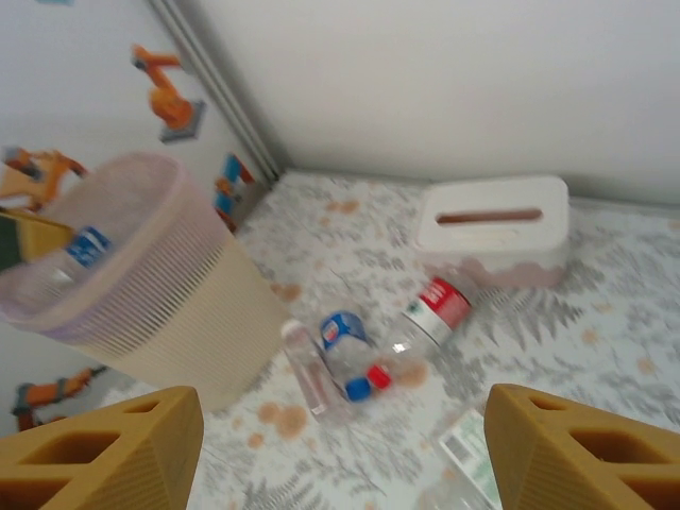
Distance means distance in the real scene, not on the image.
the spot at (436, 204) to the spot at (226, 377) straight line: 37.9 cm
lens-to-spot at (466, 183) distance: 59.0 cm
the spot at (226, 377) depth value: 57.7 cm
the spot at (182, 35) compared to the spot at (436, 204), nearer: the spot at (436, 204)
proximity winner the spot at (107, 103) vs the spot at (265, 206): the spot at (107, 103)
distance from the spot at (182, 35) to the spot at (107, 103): 18.7 cm
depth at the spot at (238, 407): 60.6 cm
